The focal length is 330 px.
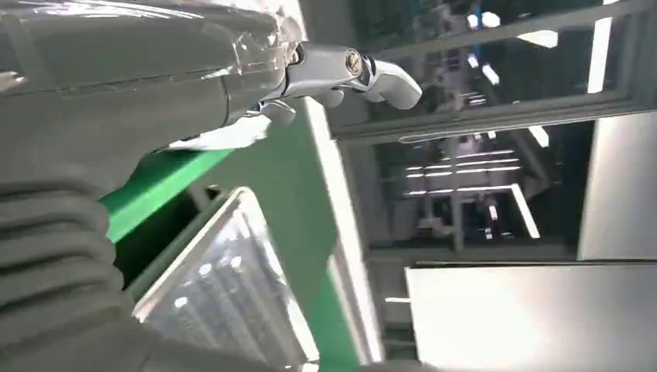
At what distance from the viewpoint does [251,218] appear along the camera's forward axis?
38.4 centimetres

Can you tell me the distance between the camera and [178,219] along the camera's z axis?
0.389 m

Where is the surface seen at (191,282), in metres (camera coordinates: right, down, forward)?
(-0.130, 0.086, 0.299)

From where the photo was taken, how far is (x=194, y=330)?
0.985 ft

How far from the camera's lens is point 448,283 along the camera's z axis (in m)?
3.122

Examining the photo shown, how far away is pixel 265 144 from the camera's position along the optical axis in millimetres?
606

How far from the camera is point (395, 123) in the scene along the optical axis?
279.7 centimetres

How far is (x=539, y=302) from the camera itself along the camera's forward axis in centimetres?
290.7

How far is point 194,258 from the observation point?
0.987ft

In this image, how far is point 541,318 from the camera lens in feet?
9.692

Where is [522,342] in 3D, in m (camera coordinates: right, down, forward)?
(1.772, 1.466, 3.096)
